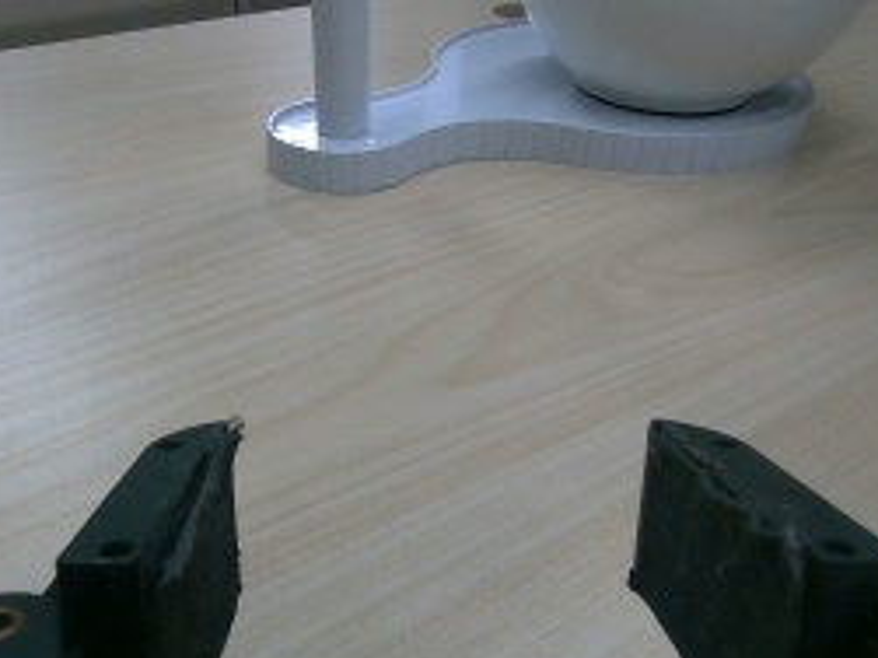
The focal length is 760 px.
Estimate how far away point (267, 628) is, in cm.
14.2
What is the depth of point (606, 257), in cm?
24.6
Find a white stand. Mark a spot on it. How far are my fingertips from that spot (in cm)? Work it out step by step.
Where the fingertips would meet: at (442, 470), depth: about 11.4 cm
White stand: at (498, 106), depth: about 30.5 cm
Ahead = object depth - fingertip depth = 30.5 - 11.4 = 19.1 cm
Right of the fingertips: about 3.9 cm
Down from the fingertips: about -13.4 cm
Total distance = sqrt(ahead^2 + right^2 + down^2) = sqrt(19.1^2 + 3.9^2 + (-13.4)^2) = 23.7 cm
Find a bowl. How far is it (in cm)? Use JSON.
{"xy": [673, 57], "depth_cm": 27.2}
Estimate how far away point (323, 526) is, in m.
0.161
